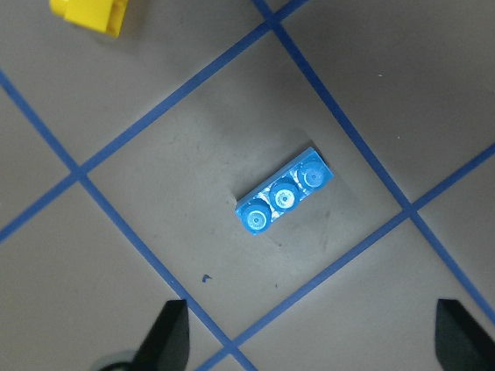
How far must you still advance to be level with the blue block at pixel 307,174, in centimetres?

The blue block at pixel 307,174: 22.7 centimetres.

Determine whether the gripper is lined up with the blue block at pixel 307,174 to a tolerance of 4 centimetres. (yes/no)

yes

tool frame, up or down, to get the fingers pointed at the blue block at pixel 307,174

Move up.

